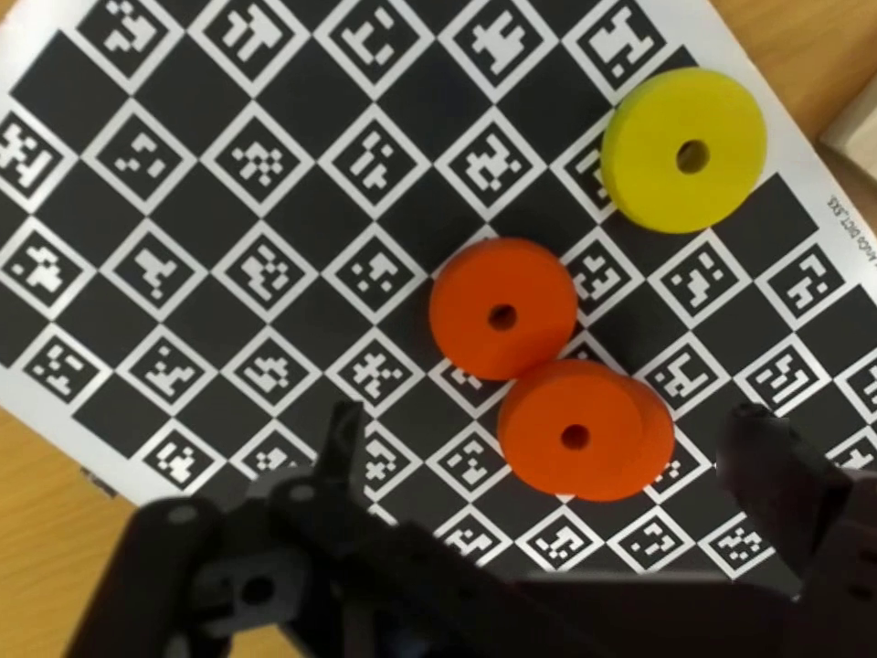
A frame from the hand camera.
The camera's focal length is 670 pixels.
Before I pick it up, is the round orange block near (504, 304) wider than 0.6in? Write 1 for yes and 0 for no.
1

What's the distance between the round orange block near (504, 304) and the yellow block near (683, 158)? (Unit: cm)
Roughly 5cm.

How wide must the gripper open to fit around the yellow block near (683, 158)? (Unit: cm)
Roughly 4cm.

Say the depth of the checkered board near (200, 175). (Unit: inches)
Roughly 6in.

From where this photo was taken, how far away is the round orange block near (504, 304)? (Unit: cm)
Roughly 17cm.

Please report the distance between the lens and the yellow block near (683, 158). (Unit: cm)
Roughly 16cm.

